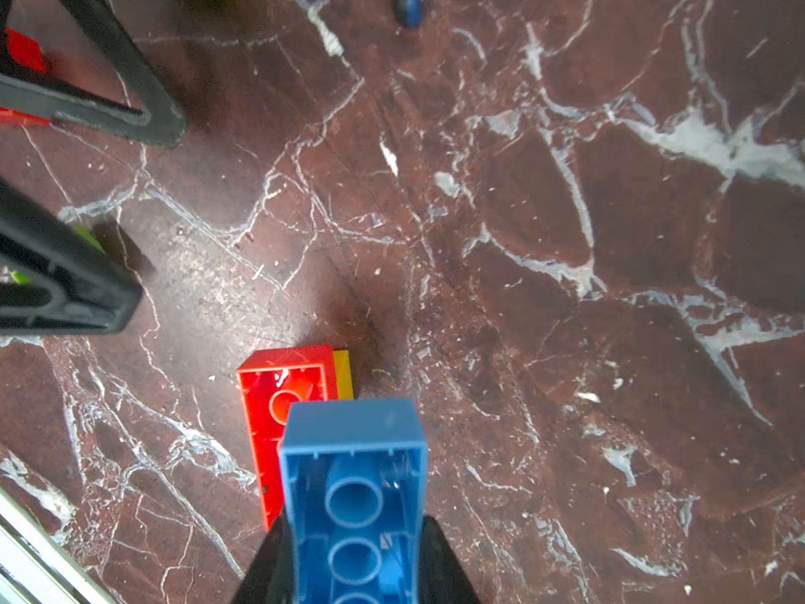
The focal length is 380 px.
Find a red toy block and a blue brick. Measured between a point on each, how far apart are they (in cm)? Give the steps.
Red toy block: at (285, 376), depth: about 13.9 cm
Blue brick: at (352, 449), depth: about 8.1 cm
Difference in the image plane: about 2.6 cm
Depth difference = 13.9 - 8.1 = 5.8 cm
Total distance = sqrt(difference in the image plane^2 + depth difference^2) = sqrt(2.6^2 + 5.8^2) = 6.4 cm
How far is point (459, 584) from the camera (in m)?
0.071
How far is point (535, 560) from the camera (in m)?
0.212
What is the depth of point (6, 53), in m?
0.136
